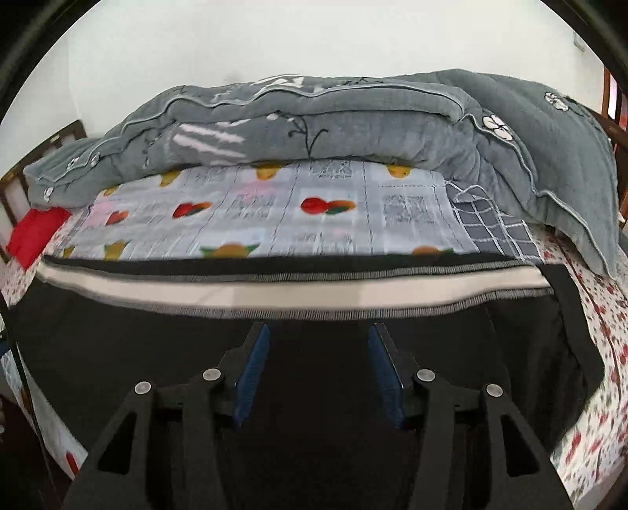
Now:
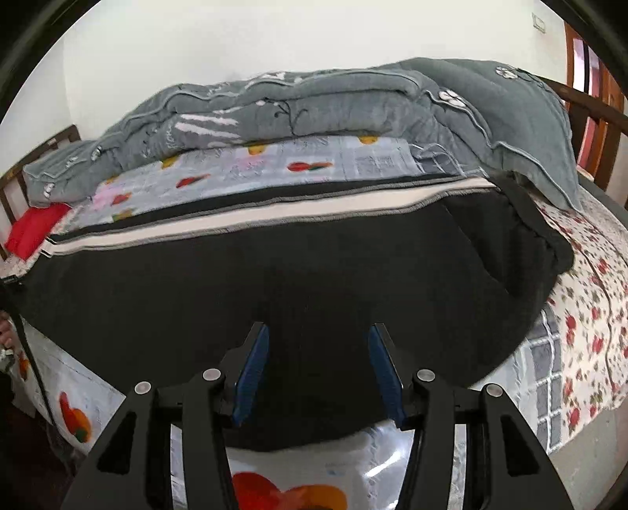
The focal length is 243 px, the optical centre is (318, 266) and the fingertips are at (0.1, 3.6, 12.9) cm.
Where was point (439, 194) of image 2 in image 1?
[485, 293]
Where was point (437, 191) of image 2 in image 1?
[483, 287]
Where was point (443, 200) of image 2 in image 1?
[488, 303]
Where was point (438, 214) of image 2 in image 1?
[478, 321]
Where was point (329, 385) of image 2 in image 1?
out of view
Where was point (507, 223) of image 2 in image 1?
[552, 346]
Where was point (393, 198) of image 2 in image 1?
[428, 289]
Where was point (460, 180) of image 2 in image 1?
[511, 268]
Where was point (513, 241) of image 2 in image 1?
[551, 369]
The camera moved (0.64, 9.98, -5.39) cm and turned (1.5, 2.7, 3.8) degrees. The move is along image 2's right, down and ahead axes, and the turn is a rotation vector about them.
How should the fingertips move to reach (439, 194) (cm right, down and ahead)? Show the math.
Same point in image 1: (485, 293)
Lens distortion: too large to triangulate
Depth ~ 24.3 cm
Right of the camera ~ 13.8 cm
Down from the camera ~ -8.2 cm
From the fingertips = (right, down, depth) - fingertips = (13.8, -8.2, 24.3) - (0.1, 3.6, 12.9) = (13.7, -11.8, 11.4) cm
Between the fingers? no
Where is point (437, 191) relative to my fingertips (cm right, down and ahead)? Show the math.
Same point in image 1: (483, 287)
Lens distortion: too large to triangulate
Depth ~ 24.7 cm
Right of the camera ~ 13.8 cm
Down from the camera ~ -8.7 cm
From the fingertips = (right, down, depth) - fingertips = (13.8, -8.7, 24.7) - (0.1, 3.6, 12.9) = (13.7, -12.3, 11.8) cm
Between the fingers? no
